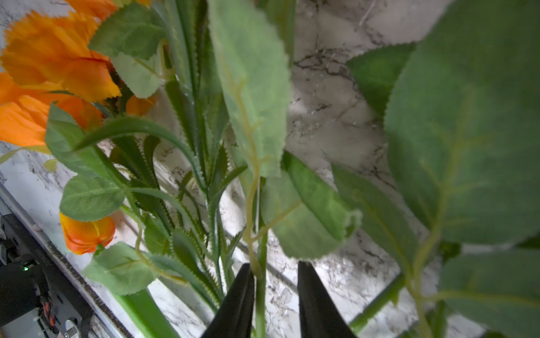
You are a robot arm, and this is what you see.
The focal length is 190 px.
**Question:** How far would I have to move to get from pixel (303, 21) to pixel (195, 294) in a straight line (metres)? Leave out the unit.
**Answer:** 0.202

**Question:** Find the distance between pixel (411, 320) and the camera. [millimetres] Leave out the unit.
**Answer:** 101

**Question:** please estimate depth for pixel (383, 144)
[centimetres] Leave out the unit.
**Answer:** 9.4

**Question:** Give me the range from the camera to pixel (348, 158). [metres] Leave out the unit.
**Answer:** 0.101

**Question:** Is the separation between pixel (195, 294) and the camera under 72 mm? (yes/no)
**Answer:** no

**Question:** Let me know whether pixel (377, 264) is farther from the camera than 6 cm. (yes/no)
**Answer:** yes

